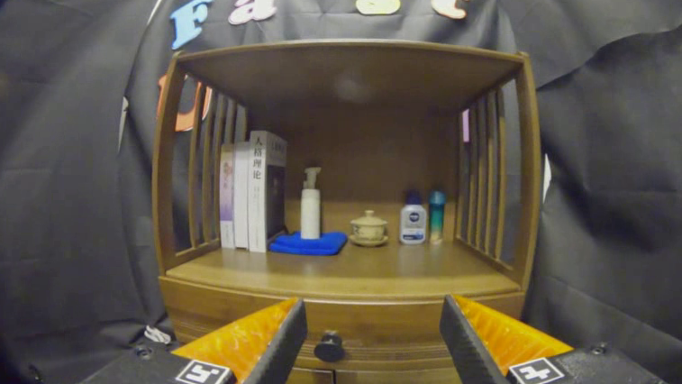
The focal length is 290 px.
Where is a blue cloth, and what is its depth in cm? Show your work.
Position in the image: (288, 243)
Edges: (268, 245), (344, 243)
Apparent size = sqrt((344 - 268)^2 + (245 - 243)^2) = 76 px
Real size: about 15.6 cm
Depth = focal length * real size / apparent size = 290 * 15.6 / 76 = 59.5 cm
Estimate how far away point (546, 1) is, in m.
0.71
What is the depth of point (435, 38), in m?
1.06
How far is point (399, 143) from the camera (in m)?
0.70
